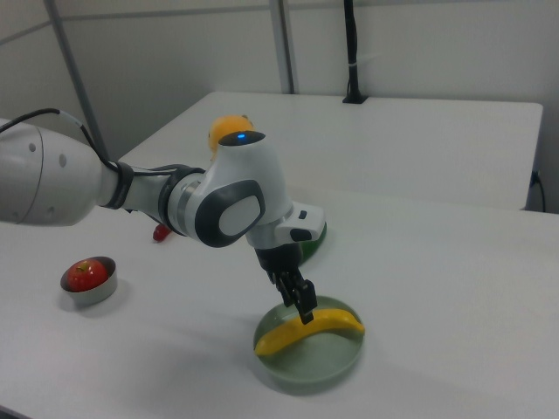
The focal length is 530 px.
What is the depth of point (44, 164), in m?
0.540
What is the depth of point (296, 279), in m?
0.856
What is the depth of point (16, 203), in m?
0.536
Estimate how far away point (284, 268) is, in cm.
84.3
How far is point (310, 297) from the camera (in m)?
0.853
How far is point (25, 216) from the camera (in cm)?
55.5
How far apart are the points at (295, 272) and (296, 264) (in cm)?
1.3
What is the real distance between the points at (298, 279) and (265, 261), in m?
0.062
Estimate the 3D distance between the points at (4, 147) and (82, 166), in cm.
7.8
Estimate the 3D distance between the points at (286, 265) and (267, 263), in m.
0.031
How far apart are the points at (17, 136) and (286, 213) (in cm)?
38.9
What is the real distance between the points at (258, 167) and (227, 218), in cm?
8.9
